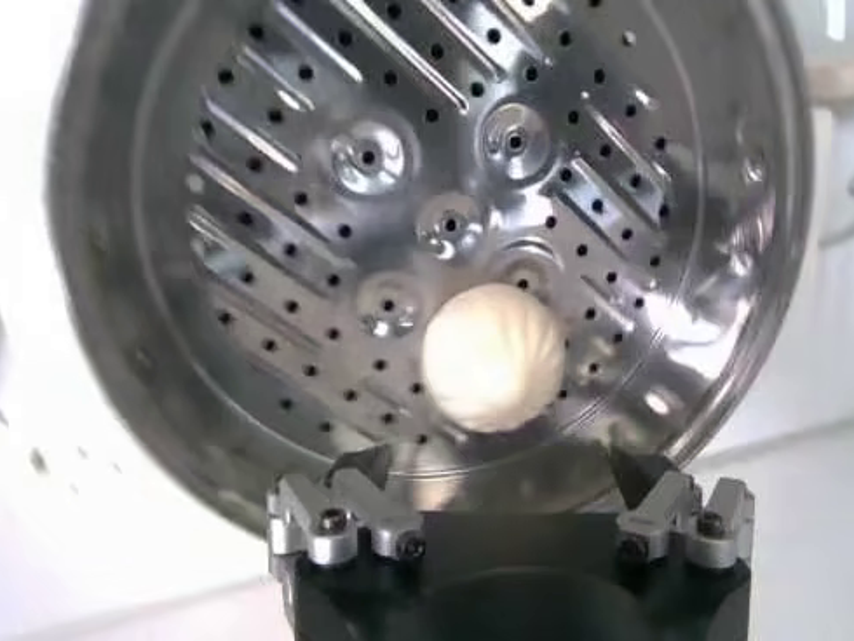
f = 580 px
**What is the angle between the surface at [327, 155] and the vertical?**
89°

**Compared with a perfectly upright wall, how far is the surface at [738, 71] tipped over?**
7°

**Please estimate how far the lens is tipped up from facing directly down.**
20°

